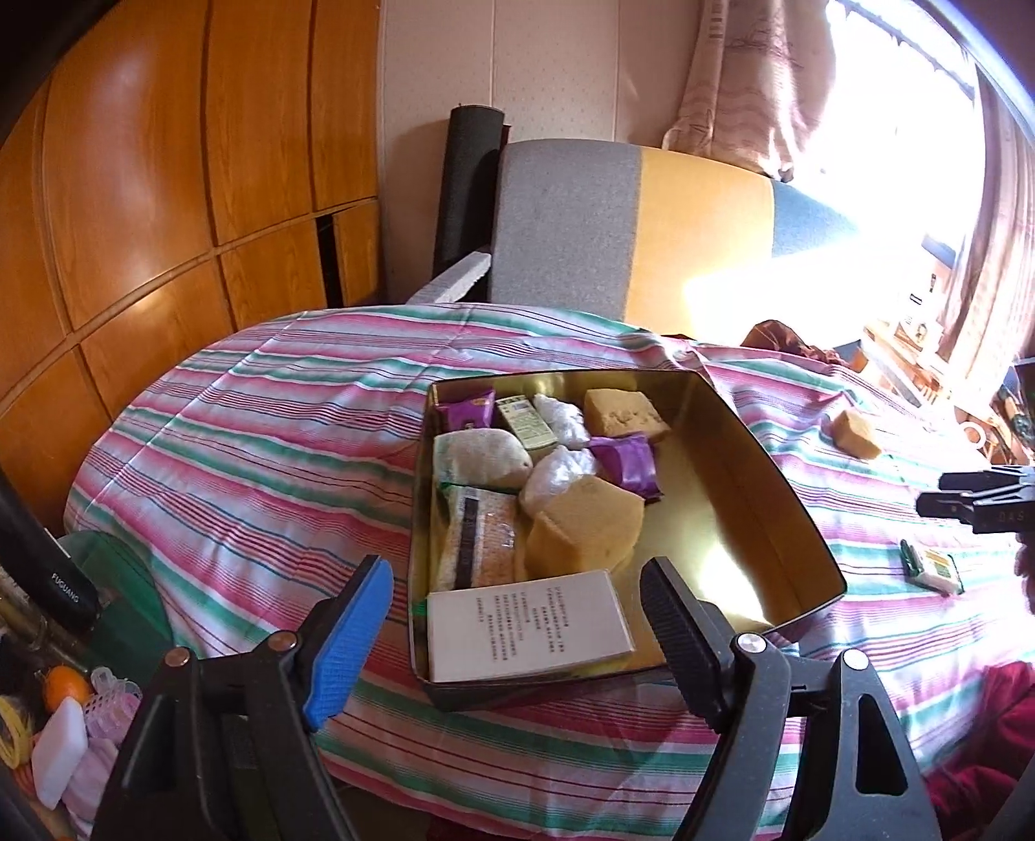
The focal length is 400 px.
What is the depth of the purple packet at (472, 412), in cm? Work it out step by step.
Actual size ≈ 4.7 cm
Endpoints: (443, 421), (493, 407)
Size in pixels = sqrt((493 - 443)^2 + (421 - 407)^2) = 52 px
Depth = focal length * actual size / size in pixels = 400 * 4.7 / 52 = 36.2 cm
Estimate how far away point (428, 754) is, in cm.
17.0
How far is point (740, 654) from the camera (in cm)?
6.6
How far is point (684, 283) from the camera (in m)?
0.908
